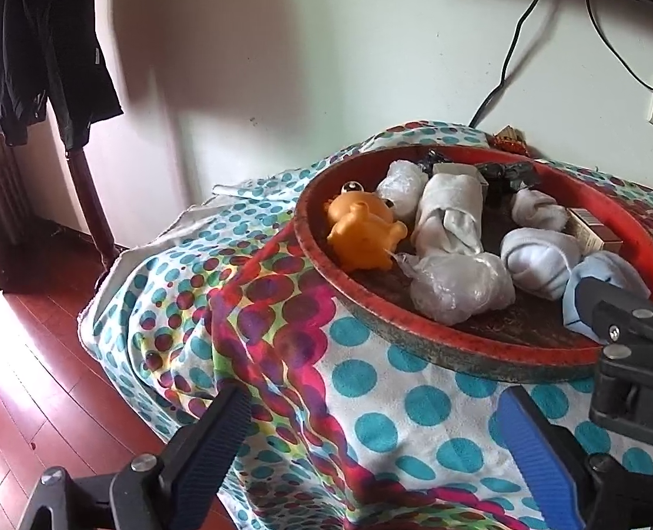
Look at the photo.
Between the surface at (621, 296) and the surface at (365, 163), the greater distance from the camera belongs to the surface at (365, 163).
Checking the surface at (590, 480) against the surface at (462, 173), the farther from the camera turns out to be the surface at (462, 173).
Looking at the surface at (264, 459) and the surface at (288, 388), what sits nearer the lens is the surface at (288, 388).
The z-distance from the camera to the surface at (213, 443) is 8.5 centimetres.
The real-world distance between the surface at (365, 163) and the surface at (264, 459) is approximately 31.9 centimetres.
